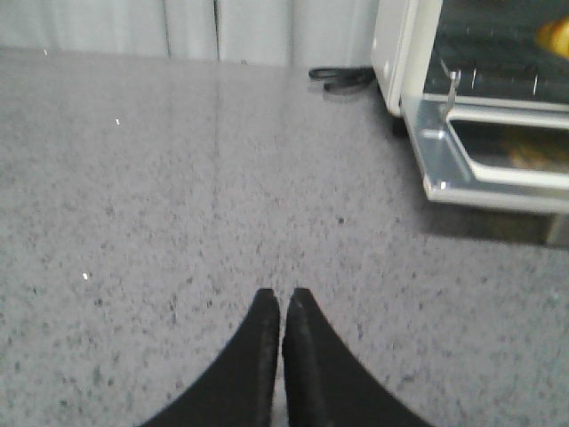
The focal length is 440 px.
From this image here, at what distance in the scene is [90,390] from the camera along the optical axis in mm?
163

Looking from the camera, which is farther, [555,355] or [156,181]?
[156,181]

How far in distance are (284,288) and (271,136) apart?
7.84 inches

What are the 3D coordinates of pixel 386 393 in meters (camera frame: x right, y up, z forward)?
(0.016, -0.031, 0.070)

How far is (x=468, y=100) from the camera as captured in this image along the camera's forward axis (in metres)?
0.36

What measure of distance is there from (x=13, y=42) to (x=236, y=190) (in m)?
0.54

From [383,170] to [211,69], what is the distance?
333 millimetres

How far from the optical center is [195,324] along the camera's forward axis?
0.636 ft

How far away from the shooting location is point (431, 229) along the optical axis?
0.27 m

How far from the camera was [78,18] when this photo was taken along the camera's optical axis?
61.9 centimetres

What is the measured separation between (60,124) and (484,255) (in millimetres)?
353

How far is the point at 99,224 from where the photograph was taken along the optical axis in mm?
257

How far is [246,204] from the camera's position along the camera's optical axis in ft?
0.93

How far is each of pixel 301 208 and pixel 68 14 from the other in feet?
1.73

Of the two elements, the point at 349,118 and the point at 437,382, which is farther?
the point at 349,118

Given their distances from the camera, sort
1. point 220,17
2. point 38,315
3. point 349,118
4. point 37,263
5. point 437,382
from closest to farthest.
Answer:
point 437,382, point 38,315, point 37,263, point 349,118, point 220,17

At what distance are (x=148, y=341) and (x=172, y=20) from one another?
53.3cm

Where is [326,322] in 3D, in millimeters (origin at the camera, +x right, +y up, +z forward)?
(9, -27, 94)

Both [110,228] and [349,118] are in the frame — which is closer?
[110,228]

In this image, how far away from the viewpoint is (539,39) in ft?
1.31

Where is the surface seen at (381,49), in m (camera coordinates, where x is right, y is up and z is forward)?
(0.099, 0.149, 0.450)

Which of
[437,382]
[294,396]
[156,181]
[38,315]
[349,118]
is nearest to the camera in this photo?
[294,396]

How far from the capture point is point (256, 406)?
0.210 feet
